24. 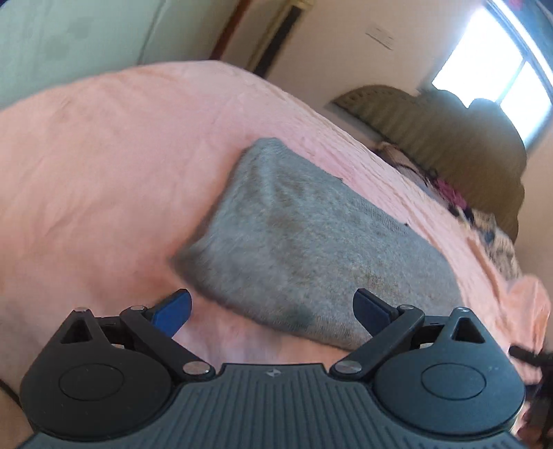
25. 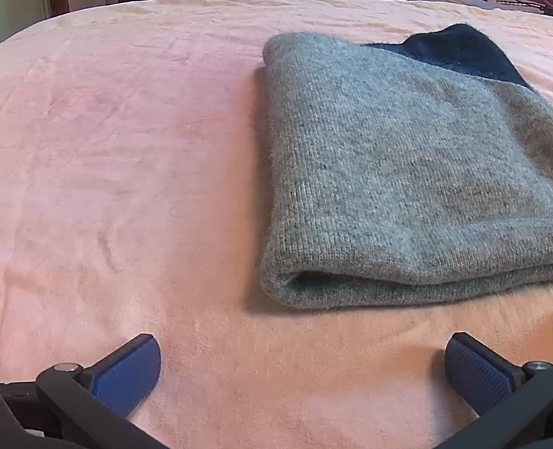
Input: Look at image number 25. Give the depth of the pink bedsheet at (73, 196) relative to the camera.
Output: 24.0 centimeters.
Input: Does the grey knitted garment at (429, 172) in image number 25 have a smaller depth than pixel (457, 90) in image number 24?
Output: Yes.
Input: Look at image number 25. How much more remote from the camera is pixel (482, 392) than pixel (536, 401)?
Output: 4.3 centimeters.
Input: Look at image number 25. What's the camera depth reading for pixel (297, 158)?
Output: 21.4 centimeters.
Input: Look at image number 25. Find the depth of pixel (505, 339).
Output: 17.3 centimeters.
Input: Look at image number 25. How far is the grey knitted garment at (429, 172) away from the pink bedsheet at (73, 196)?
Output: 19.7 centimeters.
